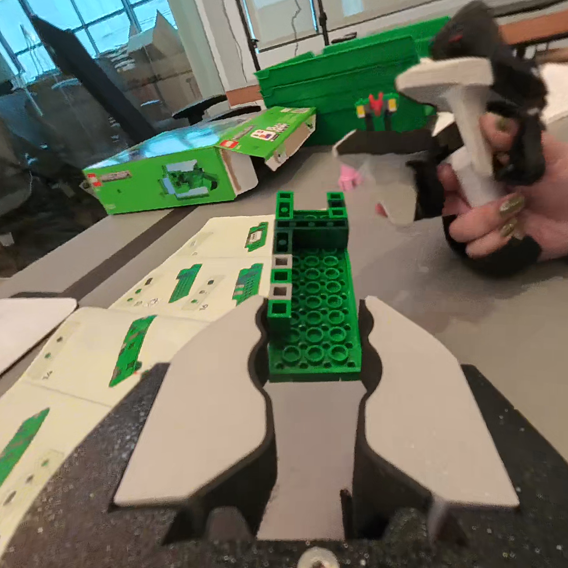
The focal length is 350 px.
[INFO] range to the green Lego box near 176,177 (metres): 0.56
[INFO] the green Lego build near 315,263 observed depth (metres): 0.15
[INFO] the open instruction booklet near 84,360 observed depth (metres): 0.28
